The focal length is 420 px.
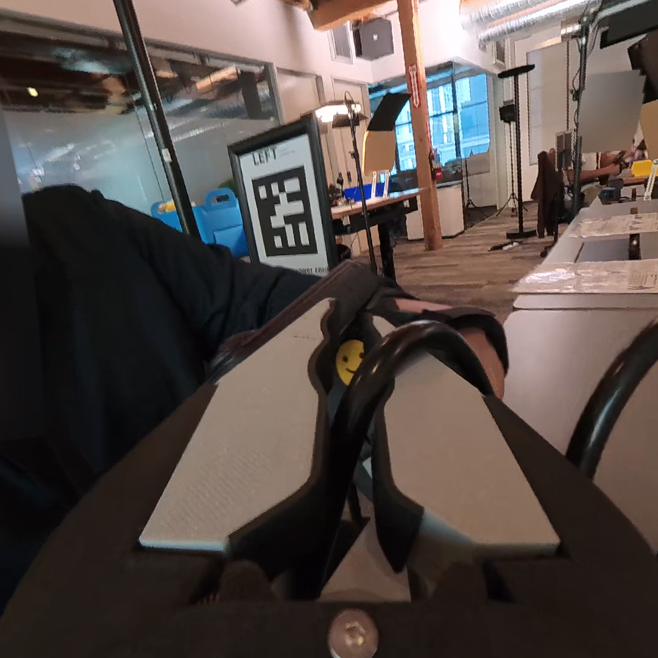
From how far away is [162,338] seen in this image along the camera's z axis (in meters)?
0.41

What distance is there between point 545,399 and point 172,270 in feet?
1.29

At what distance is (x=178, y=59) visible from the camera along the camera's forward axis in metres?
4.18

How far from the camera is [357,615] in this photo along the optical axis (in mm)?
50

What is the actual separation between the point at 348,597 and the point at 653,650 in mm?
235

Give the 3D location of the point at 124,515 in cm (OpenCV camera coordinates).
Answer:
(-3.2, 3.0, 6.8)

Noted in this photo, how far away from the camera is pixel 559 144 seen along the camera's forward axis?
345.8cm

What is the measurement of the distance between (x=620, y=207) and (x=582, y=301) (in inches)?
41.08

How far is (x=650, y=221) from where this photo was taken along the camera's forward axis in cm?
109.0

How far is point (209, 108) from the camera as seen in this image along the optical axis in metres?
4.57

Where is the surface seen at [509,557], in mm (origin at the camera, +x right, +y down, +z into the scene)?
(27, 34, 60)

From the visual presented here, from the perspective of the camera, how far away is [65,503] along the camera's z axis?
0.31 metres

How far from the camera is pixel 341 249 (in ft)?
7.23

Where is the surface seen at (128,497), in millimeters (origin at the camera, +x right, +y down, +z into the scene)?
(-33, 28, 71)

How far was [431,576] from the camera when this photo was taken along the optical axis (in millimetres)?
69

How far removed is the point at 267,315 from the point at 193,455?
38.4cm
